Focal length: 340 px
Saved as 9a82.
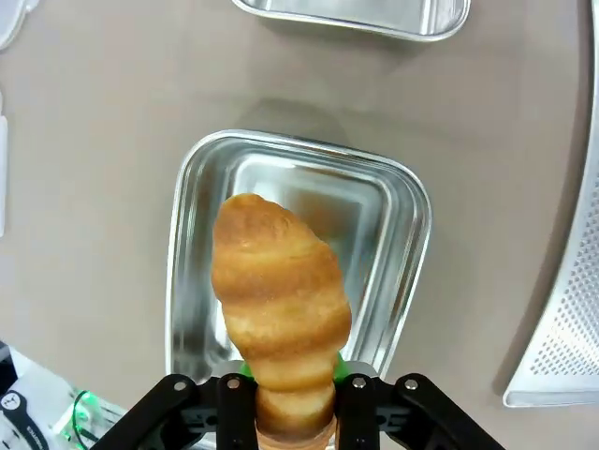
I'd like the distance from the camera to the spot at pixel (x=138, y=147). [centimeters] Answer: 21.7 cm
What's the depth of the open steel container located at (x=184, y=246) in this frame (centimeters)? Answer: 18.3 cm
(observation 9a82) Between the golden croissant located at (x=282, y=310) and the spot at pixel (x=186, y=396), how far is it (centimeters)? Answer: 3.8 cm
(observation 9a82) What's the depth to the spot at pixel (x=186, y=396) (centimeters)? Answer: 8.7 cm
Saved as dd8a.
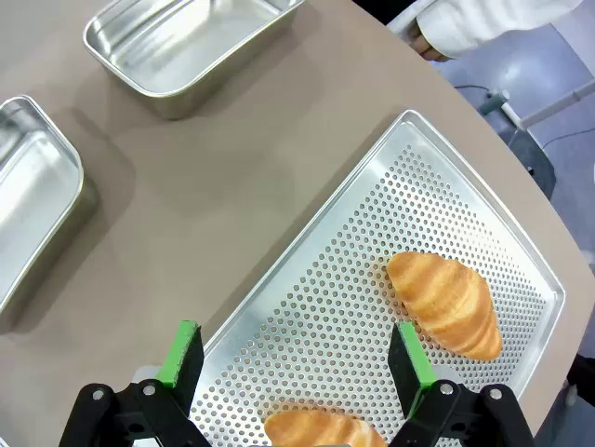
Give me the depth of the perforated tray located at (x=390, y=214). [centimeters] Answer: 29.2 cm
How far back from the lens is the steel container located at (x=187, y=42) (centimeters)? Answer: 27.6 cm
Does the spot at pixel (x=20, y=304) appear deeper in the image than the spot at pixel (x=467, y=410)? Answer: yes
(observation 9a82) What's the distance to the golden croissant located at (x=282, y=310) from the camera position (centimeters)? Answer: 9.6 cm
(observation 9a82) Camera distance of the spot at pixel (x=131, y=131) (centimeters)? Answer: 21.4 cm
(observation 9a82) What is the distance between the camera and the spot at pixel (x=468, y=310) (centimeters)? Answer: 22.1 cm
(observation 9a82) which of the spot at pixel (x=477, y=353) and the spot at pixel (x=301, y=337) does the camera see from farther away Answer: the spot at pixel (x=477, y=353)
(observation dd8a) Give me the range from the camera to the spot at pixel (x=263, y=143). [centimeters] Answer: 27.9 cm
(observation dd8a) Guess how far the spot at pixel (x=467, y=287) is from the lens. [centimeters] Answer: 24.7 cm
